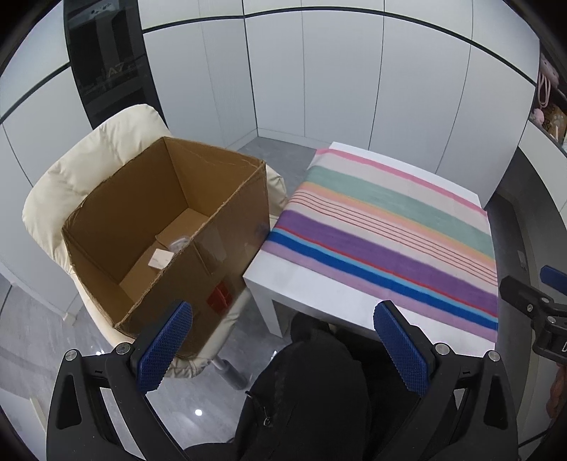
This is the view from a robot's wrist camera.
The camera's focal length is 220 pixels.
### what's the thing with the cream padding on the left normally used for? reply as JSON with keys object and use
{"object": "chair", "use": "sitting on"}

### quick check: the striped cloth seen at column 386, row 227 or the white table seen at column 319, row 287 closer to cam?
The white table

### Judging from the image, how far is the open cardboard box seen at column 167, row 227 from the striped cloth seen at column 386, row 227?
53 centimetres

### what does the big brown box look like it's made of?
brown cardboard

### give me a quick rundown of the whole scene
A fisheye view of a room with pale wall panels and a shiny grey floor. A large open box sits on a cream padded chair at left, next to a white table with a multicoloured striped cloth on it. Black robot arms with blue parts show at the bottom and right edges.

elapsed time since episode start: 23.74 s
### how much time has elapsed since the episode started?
23.74 s have elapsed since the episode started.

